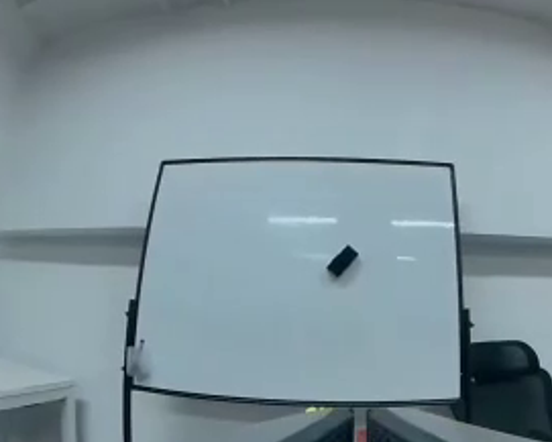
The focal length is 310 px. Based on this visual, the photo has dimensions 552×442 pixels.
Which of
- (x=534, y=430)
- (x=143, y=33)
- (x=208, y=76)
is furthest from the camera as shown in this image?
(x=143, y=33)

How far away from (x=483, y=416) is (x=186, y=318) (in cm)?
119.3

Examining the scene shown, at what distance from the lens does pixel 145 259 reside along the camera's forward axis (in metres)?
1.228

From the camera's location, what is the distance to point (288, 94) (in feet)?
5.241

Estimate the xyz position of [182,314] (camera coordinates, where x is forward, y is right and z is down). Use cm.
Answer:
(111.9, -35.1, 33.3)

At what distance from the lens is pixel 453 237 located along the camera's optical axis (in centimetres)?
99.9

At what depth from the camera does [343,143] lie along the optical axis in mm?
1427

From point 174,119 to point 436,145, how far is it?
4.500 ft

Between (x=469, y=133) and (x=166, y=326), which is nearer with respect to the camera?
(x=166, y=326)

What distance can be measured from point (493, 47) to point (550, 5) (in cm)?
69.1

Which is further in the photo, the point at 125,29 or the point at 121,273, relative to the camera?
the point at 125,29

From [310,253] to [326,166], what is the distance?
1.183 ft

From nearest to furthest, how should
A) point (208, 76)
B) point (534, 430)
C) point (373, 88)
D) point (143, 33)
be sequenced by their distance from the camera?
point (534, 430), point (373, 88), point (208, 76), point (143, 33)

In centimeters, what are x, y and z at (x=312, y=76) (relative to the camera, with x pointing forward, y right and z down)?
(161.7, 16.9, -78.7)

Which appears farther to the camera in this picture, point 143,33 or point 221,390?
point 143,33

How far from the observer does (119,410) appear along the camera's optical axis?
135.1cm

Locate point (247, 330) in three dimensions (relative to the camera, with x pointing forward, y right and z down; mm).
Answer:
(1047, -109, 377)

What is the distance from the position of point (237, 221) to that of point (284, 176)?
250 millimetres

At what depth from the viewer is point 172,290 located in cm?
116.1

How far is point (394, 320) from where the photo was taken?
0.947m

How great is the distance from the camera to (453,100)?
1402mm

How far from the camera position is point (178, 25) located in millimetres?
2028

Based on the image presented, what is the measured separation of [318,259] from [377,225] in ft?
0.825
